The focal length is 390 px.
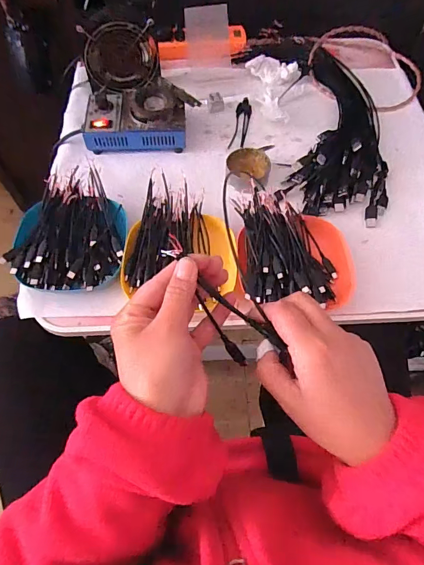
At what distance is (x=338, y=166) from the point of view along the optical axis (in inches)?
21.70

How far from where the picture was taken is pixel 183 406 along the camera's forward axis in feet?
0.862

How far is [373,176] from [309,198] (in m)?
0.104

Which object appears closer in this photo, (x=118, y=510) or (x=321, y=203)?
(x=118, y=510)

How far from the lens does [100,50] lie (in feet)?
2.006

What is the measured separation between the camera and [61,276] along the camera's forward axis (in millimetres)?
472

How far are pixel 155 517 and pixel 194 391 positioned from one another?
3.25 inches

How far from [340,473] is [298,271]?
233 millimetres

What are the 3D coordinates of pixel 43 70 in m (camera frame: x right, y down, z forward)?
(-0.323, -0.405, 0.741)

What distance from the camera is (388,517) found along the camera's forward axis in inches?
9.60

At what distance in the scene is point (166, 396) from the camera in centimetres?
25.4

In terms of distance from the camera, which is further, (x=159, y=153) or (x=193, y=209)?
(x=159, y=153)

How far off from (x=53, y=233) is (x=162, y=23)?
45.6 centimetres

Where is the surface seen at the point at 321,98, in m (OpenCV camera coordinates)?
(0.184, -0.308, 0.648)

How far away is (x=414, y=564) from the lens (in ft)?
0.778

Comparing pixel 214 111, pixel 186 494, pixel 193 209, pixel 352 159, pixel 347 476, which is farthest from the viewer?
pixel 214 111

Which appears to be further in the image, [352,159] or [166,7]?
[166,7]

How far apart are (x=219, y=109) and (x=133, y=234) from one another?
11.59 inches

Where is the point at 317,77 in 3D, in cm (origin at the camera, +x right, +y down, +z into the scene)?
(18.6, -36.5, 68.7)

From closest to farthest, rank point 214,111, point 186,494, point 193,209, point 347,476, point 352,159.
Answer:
1. point 186,494
2. point 347,476
3. point 193,209
4. point 352,159
5. point 214,111

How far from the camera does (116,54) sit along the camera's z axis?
2.023ft

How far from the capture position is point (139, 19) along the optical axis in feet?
1.932

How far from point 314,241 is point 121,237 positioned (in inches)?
9.66
